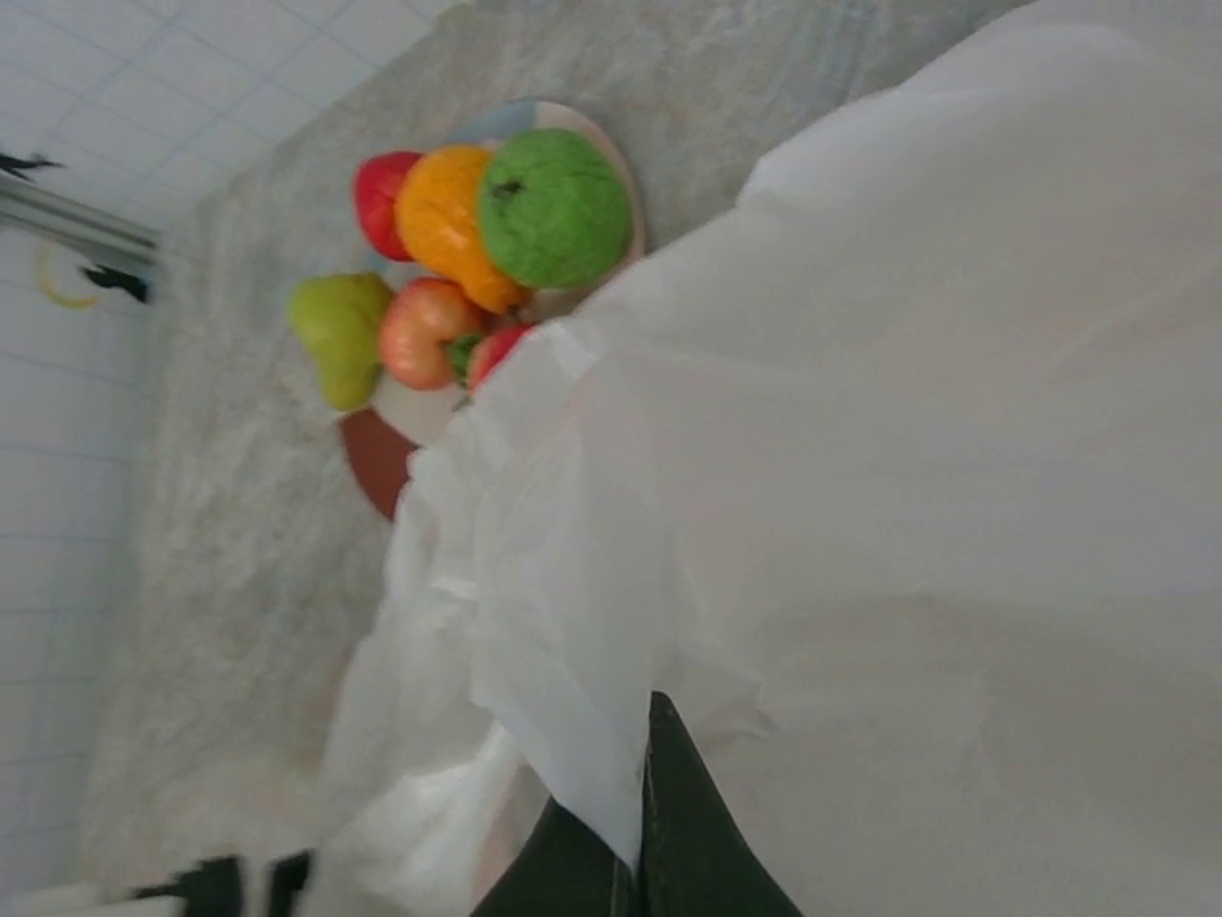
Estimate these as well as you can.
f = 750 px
In a per-half count of items, which half's total, left or right, does the red apple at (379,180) not add to?
A. left
B. right
B
With sorted(objs, key=lambda o: o.x), would the plastic bag at (860,478) appear before or after a detection at the image's centre column?
A. before
B. after
B
Drag the red apple horizontally toward the nearest side edge of the frame. Which of its sides is at the back, left or right?
A. left
B. right
B
